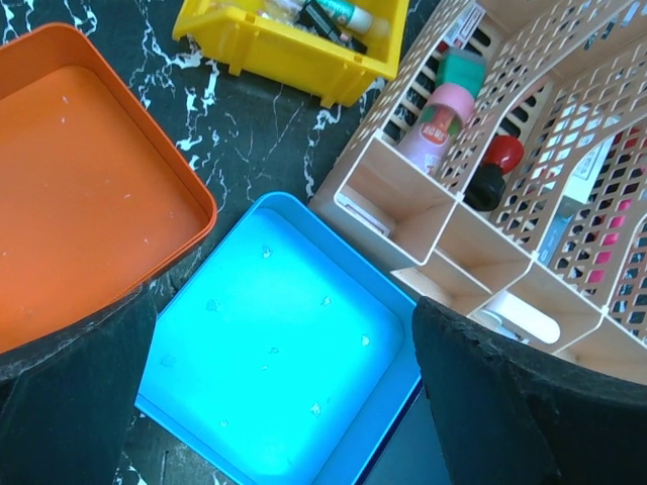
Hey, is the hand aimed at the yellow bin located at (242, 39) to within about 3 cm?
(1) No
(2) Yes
(1) No
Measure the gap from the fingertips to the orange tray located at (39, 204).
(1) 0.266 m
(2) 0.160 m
(1) 0.266 m
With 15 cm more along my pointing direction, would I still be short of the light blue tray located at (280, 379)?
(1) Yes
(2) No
(2) No
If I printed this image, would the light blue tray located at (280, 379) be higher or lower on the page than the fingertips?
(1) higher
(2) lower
(2) lower
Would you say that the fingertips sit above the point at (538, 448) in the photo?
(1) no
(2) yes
(2) yes
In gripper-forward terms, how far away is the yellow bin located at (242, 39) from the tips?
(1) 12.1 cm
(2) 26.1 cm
(2) 26.1 cm
